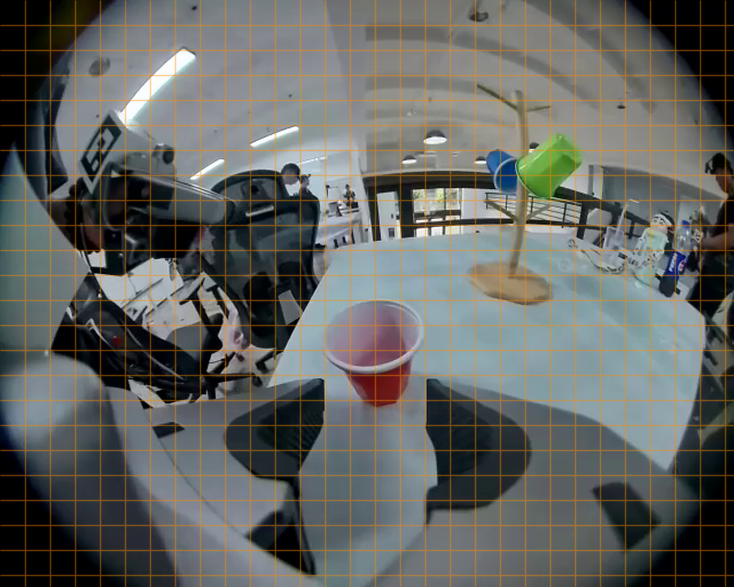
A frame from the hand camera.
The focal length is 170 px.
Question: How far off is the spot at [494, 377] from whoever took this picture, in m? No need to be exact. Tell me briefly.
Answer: 0.15 m or so.

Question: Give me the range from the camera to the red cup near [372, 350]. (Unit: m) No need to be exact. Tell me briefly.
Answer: 0.16 m from the camera.

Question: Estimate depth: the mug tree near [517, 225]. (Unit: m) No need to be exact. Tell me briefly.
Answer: The camera is 0.24 m from the mug tree near [517, 225].

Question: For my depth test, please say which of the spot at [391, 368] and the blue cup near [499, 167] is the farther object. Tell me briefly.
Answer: I'd go with the blue cup near [499, 167].

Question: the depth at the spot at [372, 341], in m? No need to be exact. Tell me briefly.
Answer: It's about 0.16 m away.

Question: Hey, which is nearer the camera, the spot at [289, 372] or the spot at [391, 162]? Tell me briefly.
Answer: The spot at [289, 372] is the nearer one.

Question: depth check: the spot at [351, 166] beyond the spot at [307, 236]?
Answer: yes

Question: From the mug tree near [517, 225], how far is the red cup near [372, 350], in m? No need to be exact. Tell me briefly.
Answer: Just about 0.31 m.

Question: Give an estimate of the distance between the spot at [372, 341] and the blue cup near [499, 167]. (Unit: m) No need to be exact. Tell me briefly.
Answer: Roughly 0.34 m.

